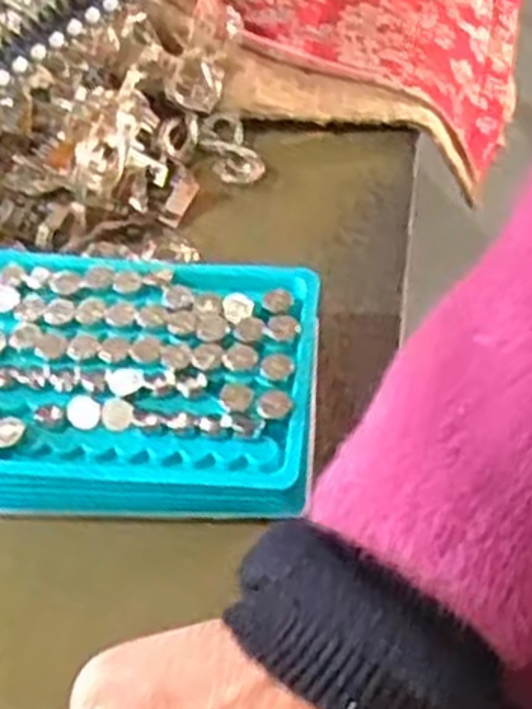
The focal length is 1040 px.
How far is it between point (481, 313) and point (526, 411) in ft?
0.115

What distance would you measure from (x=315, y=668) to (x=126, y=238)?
0.876 feet

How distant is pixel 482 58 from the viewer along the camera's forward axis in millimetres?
567

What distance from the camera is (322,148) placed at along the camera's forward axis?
50.4cm

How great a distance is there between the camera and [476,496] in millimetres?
256

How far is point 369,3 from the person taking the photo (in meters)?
0.554

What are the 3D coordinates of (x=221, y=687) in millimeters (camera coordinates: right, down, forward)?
(-10, 79, 252)

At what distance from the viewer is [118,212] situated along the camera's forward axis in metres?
0.475

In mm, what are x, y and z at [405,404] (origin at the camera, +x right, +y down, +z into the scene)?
(38, 14, 282)

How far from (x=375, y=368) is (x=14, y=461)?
0.150 metres

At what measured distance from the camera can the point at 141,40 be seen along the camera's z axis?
1.627 feet

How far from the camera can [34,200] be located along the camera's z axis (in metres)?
0.477

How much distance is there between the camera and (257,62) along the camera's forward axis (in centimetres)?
51.3

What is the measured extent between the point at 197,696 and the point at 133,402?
144 mm

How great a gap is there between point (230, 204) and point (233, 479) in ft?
0.560

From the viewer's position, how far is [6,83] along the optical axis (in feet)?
1.494

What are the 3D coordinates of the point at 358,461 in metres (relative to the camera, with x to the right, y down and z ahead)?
(0.025, 0.029, 0.278)
